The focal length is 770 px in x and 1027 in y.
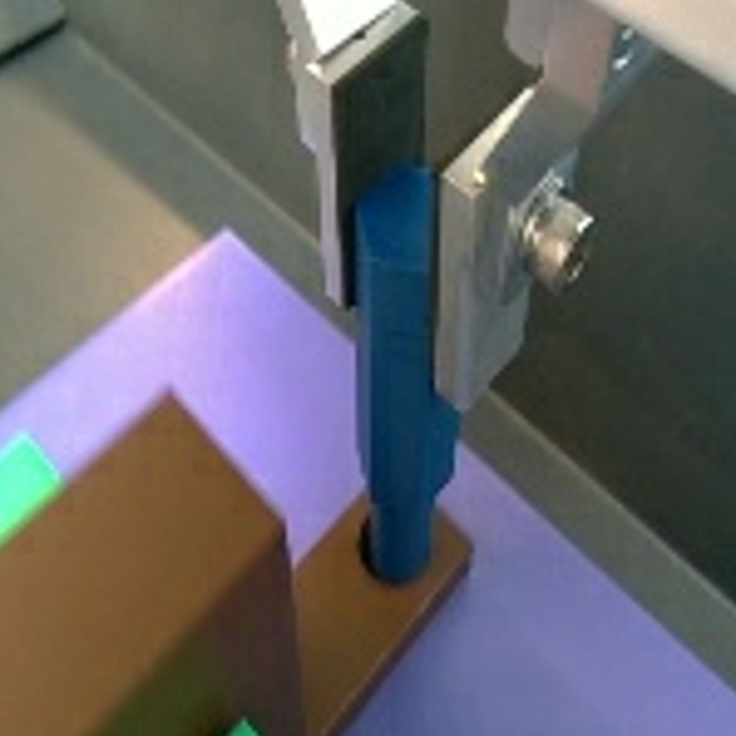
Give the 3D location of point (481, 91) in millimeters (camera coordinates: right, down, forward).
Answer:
(41, -75, 288)

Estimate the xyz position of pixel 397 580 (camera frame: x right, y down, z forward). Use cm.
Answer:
(0.8, 4.1, 19.3)

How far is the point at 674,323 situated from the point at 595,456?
0.050 metres

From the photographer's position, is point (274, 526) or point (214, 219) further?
point (214, 219)

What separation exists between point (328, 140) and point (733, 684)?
0.199 meters

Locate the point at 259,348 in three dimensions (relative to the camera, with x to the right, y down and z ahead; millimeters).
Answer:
(-35, -4, 251)

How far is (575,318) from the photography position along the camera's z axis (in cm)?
28.1

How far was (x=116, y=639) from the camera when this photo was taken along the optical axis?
10.9 cm

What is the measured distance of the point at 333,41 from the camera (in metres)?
0.134

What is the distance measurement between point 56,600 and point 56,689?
1.1 cm

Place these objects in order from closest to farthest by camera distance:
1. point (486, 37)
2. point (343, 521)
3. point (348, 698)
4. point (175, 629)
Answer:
1. point (175, 629)
2. point (348, 698)
3. point (343, 521)
4. point (486, 37)

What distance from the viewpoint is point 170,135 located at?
405 millimetres

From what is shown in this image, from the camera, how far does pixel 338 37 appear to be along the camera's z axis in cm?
13.4

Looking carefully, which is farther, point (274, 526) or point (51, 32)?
point (51, 32)

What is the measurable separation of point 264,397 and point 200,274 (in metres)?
0.050

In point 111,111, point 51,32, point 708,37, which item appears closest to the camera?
point 708,37

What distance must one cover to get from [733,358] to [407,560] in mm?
127

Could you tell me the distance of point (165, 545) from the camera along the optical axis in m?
0.117

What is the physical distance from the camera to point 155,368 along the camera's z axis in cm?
24.6

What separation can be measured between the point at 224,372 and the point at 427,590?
0.089 m

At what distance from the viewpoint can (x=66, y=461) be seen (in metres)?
0.225

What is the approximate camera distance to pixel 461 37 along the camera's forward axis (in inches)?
11.34
